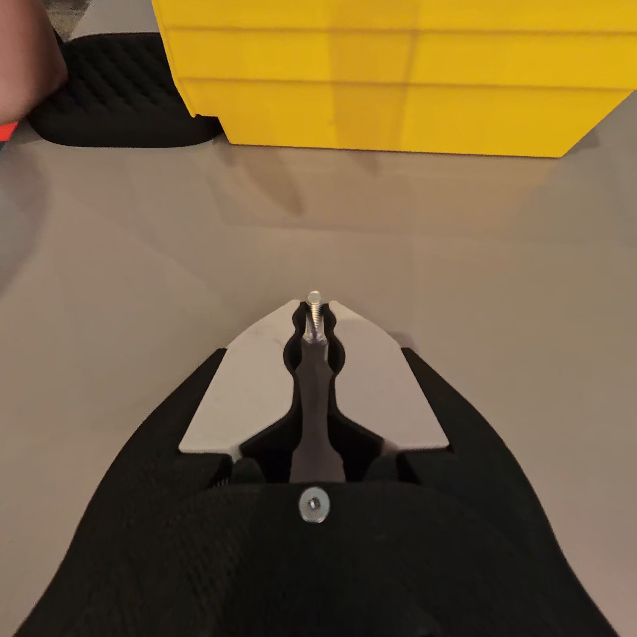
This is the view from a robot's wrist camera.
**quick check: the silver bolt located at (314, 318) or the surface at (160, 220) closer to cam?**
silver bolt located at (314, 318)

**quick check: the surface at (610, 257) or the nut located at (313, 339) closer to cam?**
nut located at (313, 339)

**quick check: the yellow bin located at (379, 86) or the surface at (229, 577) closer to cam?**
surface at (229, 577)

**Is the surface at (226, 249) at less than 10 cm from the camera? Answer yes or no.**
no

**How far off is the surface at (530, 199) from the silver bolt located at (314, 318) in cm?**
19.0

**Checking: how far is the yellow bin located at (379, 86) from the nut located at (313, 339) in cm?**
16.4

